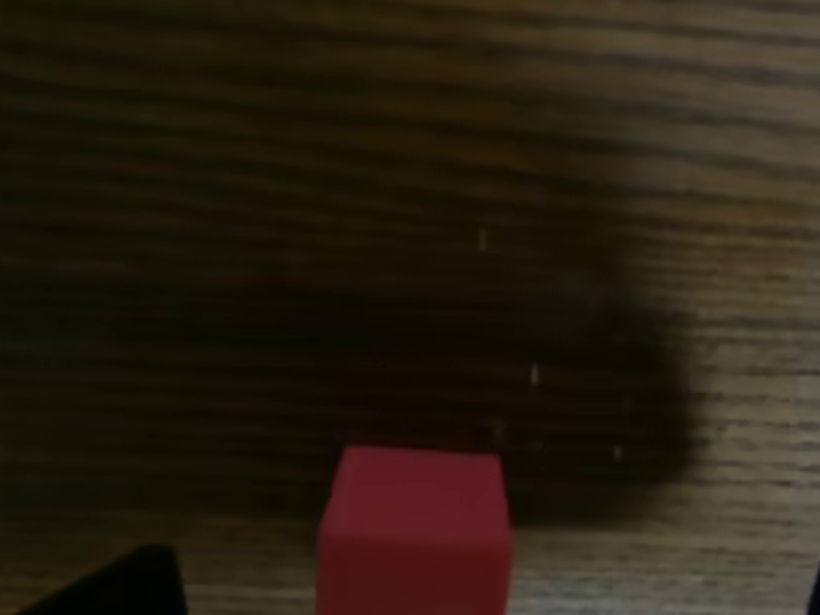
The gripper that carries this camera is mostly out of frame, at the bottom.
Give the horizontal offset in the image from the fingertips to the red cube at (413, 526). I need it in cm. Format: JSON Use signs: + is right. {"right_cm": -1.1}
